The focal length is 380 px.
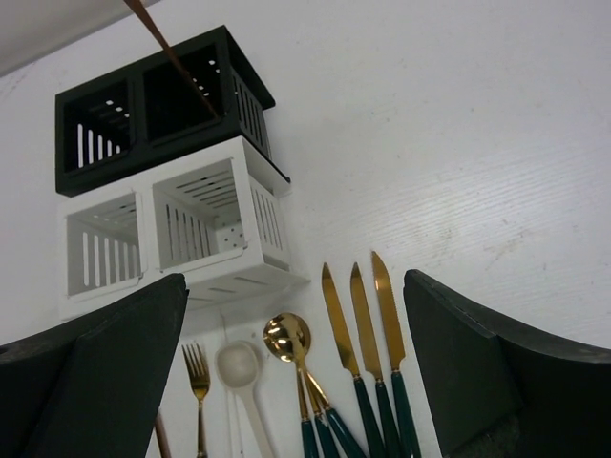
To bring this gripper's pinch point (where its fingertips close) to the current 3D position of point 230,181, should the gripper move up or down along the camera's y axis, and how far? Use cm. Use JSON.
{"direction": "up", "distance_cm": 6.4}

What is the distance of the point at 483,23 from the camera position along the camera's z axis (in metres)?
0.402

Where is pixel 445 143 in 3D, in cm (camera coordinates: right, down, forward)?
(14.2, -9.1, 38.7)

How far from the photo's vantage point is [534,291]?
33.7 cm

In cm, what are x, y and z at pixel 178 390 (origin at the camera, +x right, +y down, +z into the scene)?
(-14.2, 17.5, 41.2)

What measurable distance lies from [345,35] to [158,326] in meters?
0.430

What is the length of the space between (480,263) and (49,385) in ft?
1.161

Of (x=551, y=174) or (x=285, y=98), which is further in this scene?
(x=285, y=98)

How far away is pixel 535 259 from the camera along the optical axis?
0.342 metres

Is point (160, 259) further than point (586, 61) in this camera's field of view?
No

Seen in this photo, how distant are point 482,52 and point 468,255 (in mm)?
218

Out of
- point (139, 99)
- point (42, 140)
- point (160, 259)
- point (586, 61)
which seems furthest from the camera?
point (42, 140)

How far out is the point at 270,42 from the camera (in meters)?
0.474

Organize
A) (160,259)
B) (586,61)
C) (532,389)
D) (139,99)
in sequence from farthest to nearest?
(586,61)
(139,99)
(160,259)
(532,389)

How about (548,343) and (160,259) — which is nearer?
(548,343)

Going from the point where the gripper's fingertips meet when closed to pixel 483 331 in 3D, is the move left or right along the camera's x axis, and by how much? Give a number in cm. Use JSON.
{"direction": "right", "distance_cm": 4.5}

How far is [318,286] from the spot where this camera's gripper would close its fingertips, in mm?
247

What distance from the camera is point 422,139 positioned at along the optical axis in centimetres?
39.4

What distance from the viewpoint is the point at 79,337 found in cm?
8.4

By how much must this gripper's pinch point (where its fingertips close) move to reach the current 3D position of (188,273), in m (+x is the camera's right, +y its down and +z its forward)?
(-0.087, 0.013, 0.143)

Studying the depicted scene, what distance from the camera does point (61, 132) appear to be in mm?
358

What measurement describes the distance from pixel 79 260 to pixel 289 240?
20.1 cm

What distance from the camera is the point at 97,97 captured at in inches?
14.29

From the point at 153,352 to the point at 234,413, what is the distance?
1.023ft

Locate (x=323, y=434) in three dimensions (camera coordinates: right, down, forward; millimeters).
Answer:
(15, 192, 356)

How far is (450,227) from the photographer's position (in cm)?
36.8

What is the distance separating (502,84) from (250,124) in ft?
0.854
